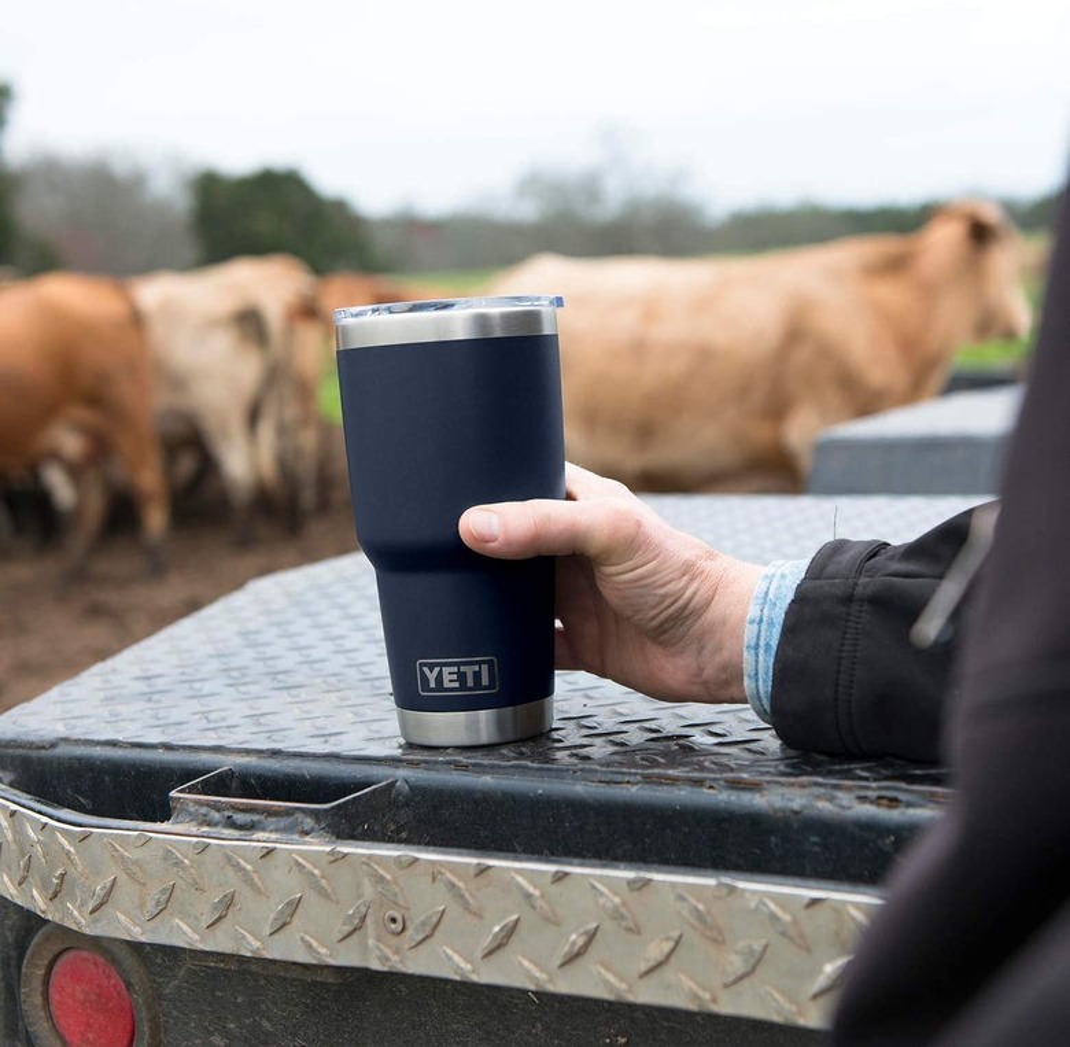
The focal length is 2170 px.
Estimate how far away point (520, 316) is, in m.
0.963
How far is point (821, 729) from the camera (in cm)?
99.2
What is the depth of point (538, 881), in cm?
90.7
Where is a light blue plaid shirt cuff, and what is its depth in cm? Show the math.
Position in the image: (767, 630)
Endpoints: (752, 708), (782, 560)
Apparent span = √((782 − 752)² + (708 − 560)²) = 151 px
True span ≈ 7.3 cm
Depth = focal length × true span ÷ apparent span = 2170 × 7.3 ÷ 151 = 104.9 cm
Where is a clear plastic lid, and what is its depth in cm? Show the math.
Position in the image: (447, 320)
Endpoints: (338, 328), (563, 303)
Apparent span = √((563 − 338)² + (328 − 303)²) = 226 px
True span ≈ 10.0 cm
Depth = focal length × true span ÷ apparent span = 2170 × 10.0 ÷ 226 = 96.0 cm
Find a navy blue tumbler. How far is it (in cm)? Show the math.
Position in the image: (417, 491)
Endpoints: (442, 302), (471, 743)
Apparent span = √((471 − 442)² + (743 − 302)²) = 442 px
True span ≈ 19.9 cm
Depth = focal length × true span ÷ apparent span = 2170 × 19.9 ÷ 442 = 97.7 cm
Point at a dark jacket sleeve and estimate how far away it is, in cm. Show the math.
Position in the image: (867, 648)
Endpoints: (831, 752), (944, 522)
Apparent span = √((944 − 831)² + (752 − 522)²) = 256 px
True span ≈ 11.6 cm
Depth = focal length × true span ÷ apparent span = 2170 × 11.6 ÷ 256 = 98.3 cm
